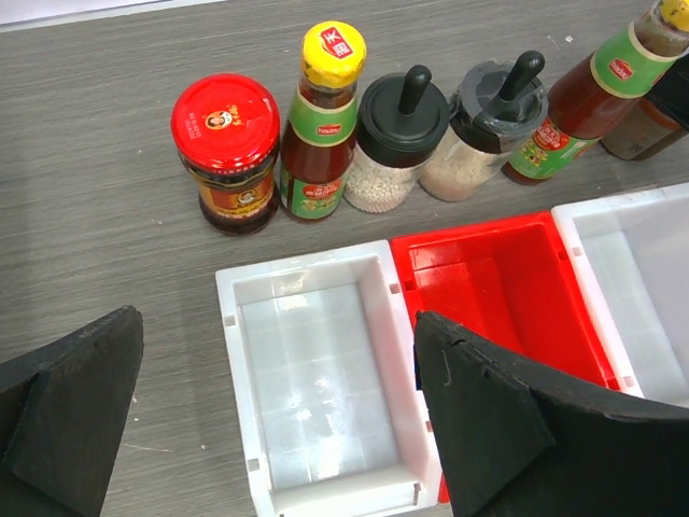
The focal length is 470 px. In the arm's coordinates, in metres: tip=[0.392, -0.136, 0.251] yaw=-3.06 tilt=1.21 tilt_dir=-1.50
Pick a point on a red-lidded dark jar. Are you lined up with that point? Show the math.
Red-lidded dark jar: pixel (226, 128)
Spot straight below the gripper: (273, 380)
Gap right in the image: about -0.029 m
Gap up in the image: about 0.133 m
Image right, in the arm's axes = (cos(yaw), sin(yaw)) = (cos(-3.06), sin(-3.06)) = (-0.997, -0.082)
Image up, in the arm's axes = (-sin(yaw), cos(yaw)) = (0.082, -0.997)
Move = gap right * image right + gap up * image up = -0.029 * (-0.997, -0.082) + 0.133 * (0.082, -0.997) = (0.040, -0.130) m
Goal = tip + move = (0.392, -0.136) + (0.040, -0.130) = (0.432, -0.266) m
Length of the move = sqrt(0.040^2 + (-0.130)^2) = 0.136 m
Lined up (within 0.02 m)? 0.136 >= 0.02, so no
